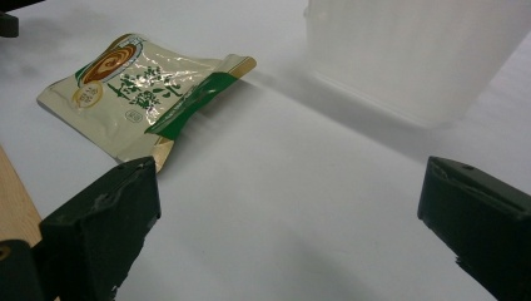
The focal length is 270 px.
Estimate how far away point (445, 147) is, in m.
0.187
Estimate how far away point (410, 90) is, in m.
0.189
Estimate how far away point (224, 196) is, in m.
0.175
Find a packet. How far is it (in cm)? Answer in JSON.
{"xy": [128, 100], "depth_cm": 23.1}
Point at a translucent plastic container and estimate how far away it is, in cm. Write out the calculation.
Position in the image: (413, 53)
Edge pixels: (311, 62), (502, 62)
Size in pixels = 502 - 311 = 191 px
Actual size ≈ 12.9 cm
Depth = focal length · actual size / size in pixels = 270 · 12.9 / 191 = 18.2 cm
